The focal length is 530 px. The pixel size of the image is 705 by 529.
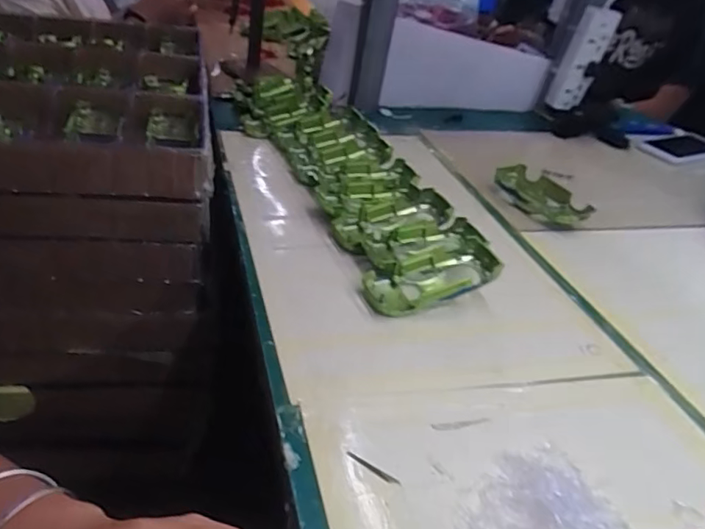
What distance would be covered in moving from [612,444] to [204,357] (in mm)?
426

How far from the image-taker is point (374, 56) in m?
0.857

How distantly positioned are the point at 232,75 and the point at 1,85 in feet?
1.573

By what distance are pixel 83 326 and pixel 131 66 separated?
0.358 meters

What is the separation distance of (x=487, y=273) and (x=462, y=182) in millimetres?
276

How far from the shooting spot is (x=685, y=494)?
15.38 inches

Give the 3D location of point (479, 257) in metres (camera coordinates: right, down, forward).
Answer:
(0.125, -0.005, 0.549)

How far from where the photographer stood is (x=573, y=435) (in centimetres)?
41.9

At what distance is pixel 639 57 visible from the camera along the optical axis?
1558mm

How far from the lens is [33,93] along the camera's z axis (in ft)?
1.793

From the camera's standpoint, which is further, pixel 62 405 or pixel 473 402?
pixel 62 405

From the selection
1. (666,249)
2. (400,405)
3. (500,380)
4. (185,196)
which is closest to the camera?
(400,405)

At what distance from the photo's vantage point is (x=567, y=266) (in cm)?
62.2

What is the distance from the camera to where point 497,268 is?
519 mm

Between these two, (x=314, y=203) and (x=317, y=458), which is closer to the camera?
(x=317, y=458)

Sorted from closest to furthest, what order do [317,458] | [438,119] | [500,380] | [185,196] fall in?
[317,458], [500,380], [185,196], [438,119]

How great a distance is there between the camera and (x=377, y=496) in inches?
13.57

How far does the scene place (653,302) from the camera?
0.595 m

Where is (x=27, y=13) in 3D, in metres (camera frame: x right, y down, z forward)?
(-0.492, -0.379, 0.775)

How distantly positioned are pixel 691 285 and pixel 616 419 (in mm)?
278

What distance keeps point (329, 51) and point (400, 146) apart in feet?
1.116

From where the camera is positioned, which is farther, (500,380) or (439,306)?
(439,306)

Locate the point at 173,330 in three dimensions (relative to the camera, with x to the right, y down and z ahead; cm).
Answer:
(-21.2, 7.8, 60.1)
